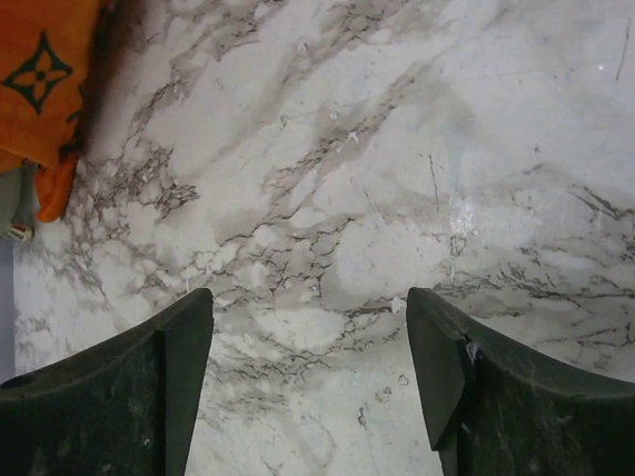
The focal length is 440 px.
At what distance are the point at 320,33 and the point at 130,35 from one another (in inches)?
10.05

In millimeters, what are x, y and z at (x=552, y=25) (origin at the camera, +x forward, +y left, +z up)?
(166, -91, 82)

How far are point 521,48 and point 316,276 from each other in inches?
5.94

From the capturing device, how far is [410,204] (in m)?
0.21

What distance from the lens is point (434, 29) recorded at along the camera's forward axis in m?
0.20

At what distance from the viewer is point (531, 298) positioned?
171mm

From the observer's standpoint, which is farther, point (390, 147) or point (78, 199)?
point (78, 199)

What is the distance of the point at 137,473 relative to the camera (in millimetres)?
89

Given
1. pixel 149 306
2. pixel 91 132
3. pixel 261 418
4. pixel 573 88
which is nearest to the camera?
pixel 573 88

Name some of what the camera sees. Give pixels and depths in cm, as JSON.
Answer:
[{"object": "pillowcase", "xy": [28, 62], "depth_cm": 36.8}]

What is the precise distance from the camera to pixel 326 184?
246 millimetres

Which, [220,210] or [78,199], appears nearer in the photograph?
[220,210]

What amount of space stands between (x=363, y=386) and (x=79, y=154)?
44.2cm

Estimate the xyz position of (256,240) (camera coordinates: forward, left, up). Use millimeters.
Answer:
(290, 40, -2)

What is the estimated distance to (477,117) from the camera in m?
0.19

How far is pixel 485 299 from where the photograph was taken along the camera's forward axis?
18.4cm

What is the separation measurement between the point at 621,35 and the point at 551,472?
15.7cm

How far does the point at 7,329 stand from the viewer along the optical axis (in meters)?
0.73
